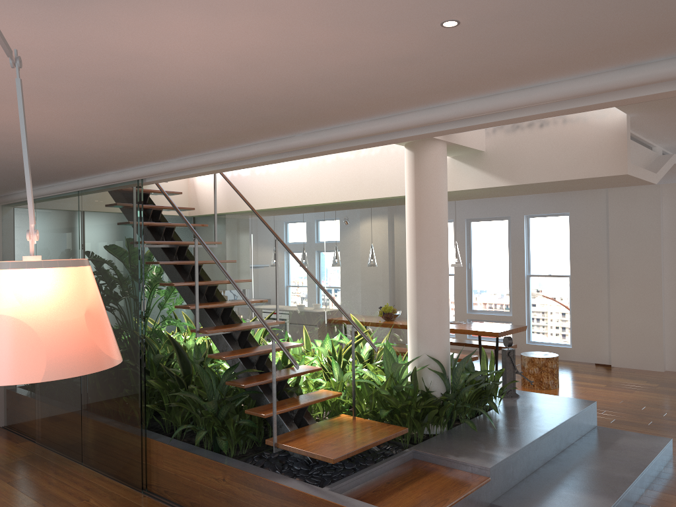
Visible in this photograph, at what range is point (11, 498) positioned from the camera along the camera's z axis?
4212mm

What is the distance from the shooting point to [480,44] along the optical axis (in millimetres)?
1801

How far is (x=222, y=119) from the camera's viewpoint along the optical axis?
2.73 meters

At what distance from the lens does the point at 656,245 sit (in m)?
8.30

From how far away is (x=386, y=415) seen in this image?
4.38 m

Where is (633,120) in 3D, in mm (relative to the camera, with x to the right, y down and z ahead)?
(2259, -1017, 4477)

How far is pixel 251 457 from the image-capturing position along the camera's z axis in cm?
399

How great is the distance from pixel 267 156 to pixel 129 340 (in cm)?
190

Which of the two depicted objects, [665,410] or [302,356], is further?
[665,410]

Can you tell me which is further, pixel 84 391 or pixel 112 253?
pixel 84 391

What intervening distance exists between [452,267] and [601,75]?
8.75 metres

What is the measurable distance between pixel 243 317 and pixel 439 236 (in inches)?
140

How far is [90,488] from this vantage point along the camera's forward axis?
4.36m

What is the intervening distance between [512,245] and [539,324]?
1.37 m

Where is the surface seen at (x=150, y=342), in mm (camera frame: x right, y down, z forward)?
(-1693, 807, 5279)

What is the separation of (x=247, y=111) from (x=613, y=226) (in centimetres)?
755

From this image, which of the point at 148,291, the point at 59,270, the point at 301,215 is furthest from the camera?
the point at 301,215

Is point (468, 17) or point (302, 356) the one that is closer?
point (468, 17)

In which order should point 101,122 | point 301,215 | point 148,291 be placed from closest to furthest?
point 101,122 < point 148,291 < point 301,215

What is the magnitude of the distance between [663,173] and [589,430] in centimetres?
232

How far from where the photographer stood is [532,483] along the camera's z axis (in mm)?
3939

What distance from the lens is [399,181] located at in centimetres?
558

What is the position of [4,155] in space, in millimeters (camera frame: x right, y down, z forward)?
(-2026, -596, 3562)
